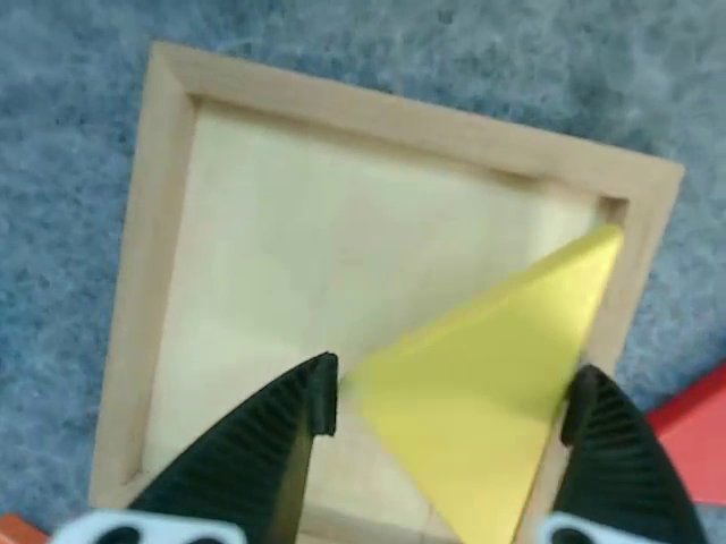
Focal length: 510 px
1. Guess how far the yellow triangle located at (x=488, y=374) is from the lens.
12.0 centimetres
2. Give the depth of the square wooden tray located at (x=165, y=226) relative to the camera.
12.6 centimetres
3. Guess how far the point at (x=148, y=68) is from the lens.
11.9 centimetres
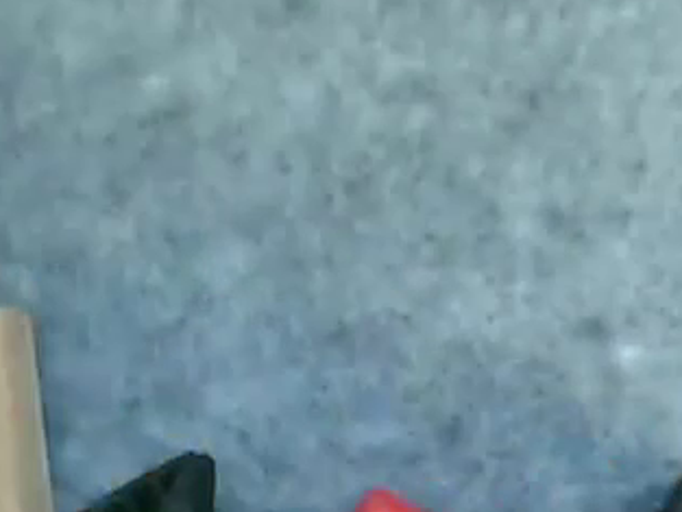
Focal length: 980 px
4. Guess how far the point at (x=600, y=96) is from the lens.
11.6 centimetres
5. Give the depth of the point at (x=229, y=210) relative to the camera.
11.9 centimetres
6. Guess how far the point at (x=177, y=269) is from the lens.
12.0 centimetres
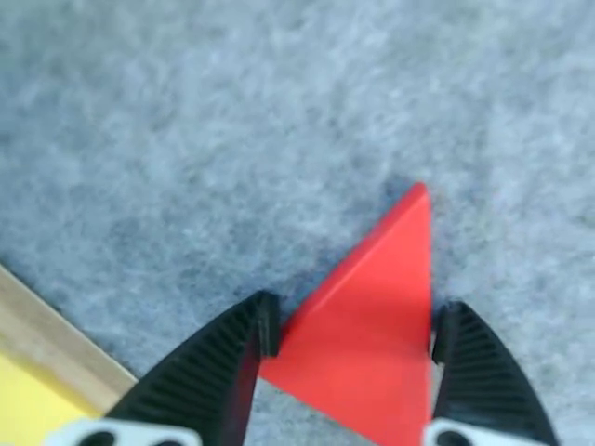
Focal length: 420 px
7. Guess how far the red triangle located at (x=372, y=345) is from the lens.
11.2 centimetres
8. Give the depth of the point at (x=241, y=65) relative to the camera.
8.9 centimetres
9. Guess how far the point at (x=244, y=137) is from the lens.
9.5 centimetres
